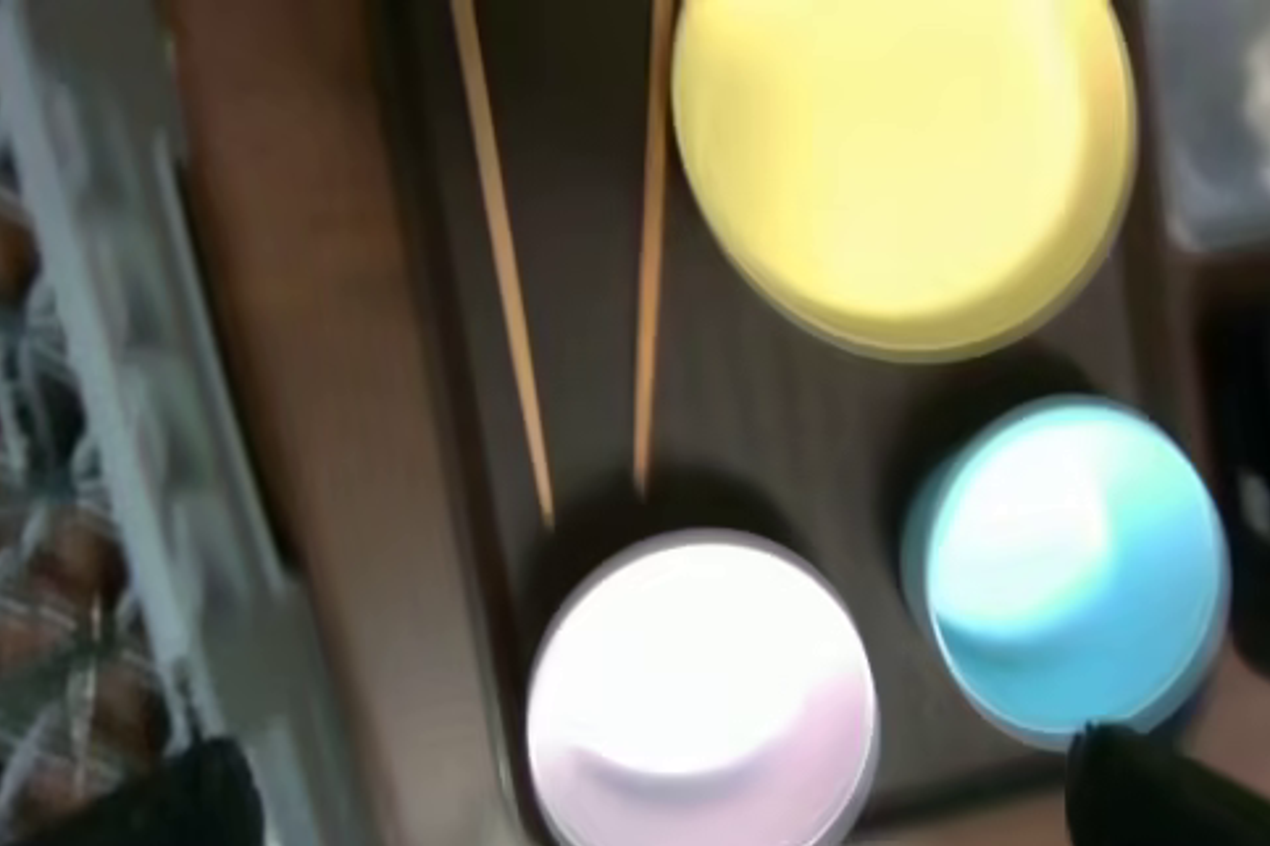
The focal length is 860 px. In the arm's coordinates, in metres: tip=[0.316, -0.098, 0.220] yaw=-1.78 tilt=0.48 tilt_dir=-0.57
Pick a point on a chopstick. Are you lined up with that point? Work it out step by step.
Chopstick: pixel (471, 93)
Going straight down, the gripper lands at: (539, 557)
Gap right in the picture ~ -0.026 m
Gap up in the picture ~ 0.169 m
Picture right, in the arm's axes = (cos(yaw), sin(yaw)) = (cos(-1.78), sin(-1.78)) = (-0.208, -0.978)
Picture up, in the arm's axes = (-sin(yaw), cos(yaw)) = (0.978, -0.208)
Move = gap right * picture right + gap up * picture up = -0.026 * (-0.208, -0.978) + 0.169 * (0.978, -0.208) = (0.171, -0.010) m
New position = tip + move = (0.316, -0.098) + (0.171, -0.010) = (0.487, -0.108) m
Length of the move = sqrt(0.171**2 + (-0.010)**2) = 0.171 m
Lined up (within 0.02 m)? 0.171 >= 0.02, so no
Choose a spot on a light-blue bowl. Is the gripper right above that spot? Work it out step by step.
Light-blue bowl: pixel (1060, 537)
Going straight down, the gripper lands at: (539, 557)
Gap right in the picture ~ 0.211 m
Gap up in the picture ~ 0.006 m
Picture right, in the arm's axes = (cos(yaw), sin(yaw)) = (cos(-1.78), sin(-1.78)) = (-0.208, -0.978)
Picture up, in the arm's axes = (-sin(yaw), cos(yaw)) = (0.978, -0.208)
Move = gap right * picture right + gap up * picture up = 0.211 * (-0.208, -0.978) + 0.006 * (0.978, -0.208) = (-0.038, -0.208) m
New position = tip + move = (0.316, -0.098) + (-0.038, -0.208) = (0.278, -0.306) m
Length of the move = sqrt((-0.038)**2 + (-0.208)**2) = 0.211 m
Lined up (within 0.02 m)? 0.211 >= 0.02, so no
